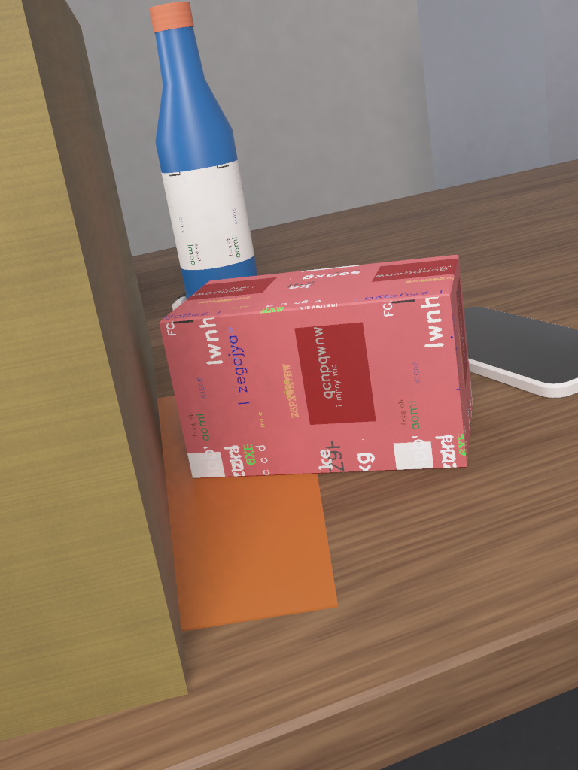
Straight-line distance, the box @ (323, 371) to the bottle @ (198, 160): 32.7 cm.
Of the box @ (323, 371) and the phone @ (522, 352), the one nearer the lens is the box.
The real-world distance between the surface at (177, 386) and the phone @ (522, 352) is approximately 19.8 cm.
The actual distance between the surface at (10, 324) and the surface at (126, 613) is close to 9.0 cm.
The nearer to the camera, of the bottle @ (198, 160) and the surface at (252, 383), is the surface at (252, 383).
